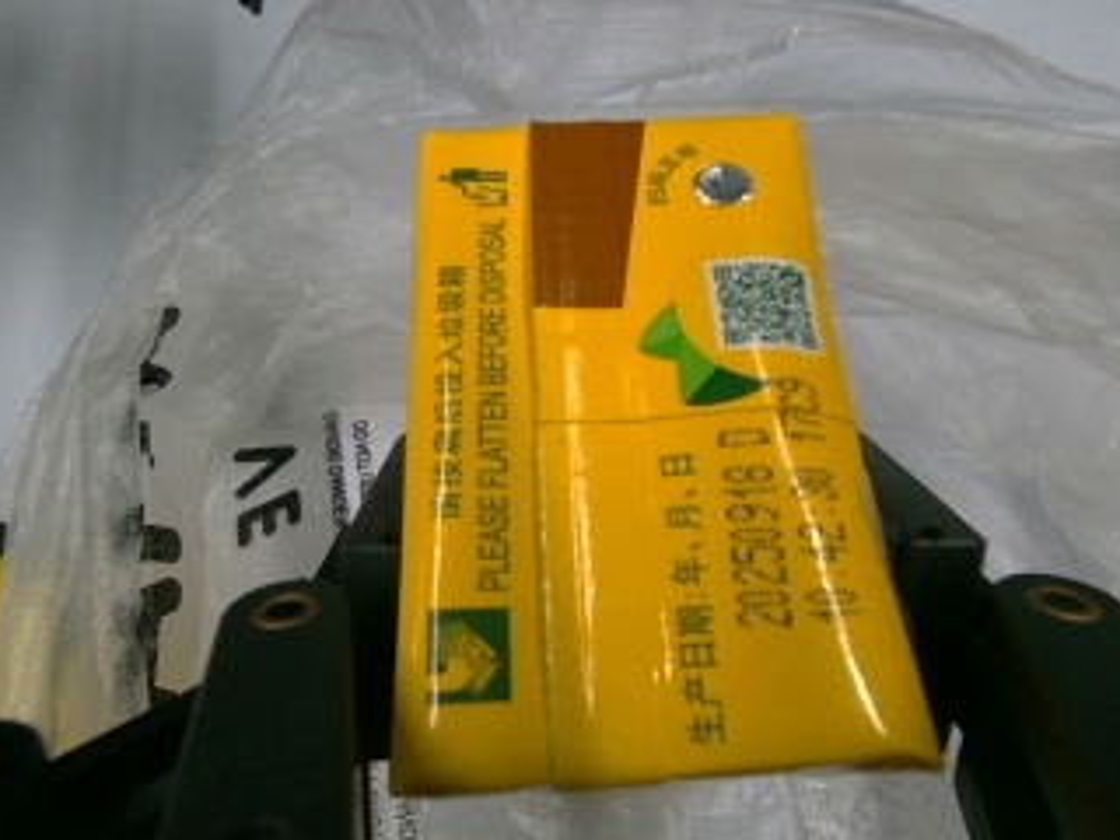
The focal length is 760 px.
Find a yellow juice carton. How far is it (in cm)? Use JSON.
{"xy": [656, 628], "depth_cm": 6.4}
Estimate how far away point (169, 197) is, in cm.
15.7
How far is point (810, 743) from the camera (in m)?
0.062
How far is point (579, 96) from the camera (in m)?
0.148
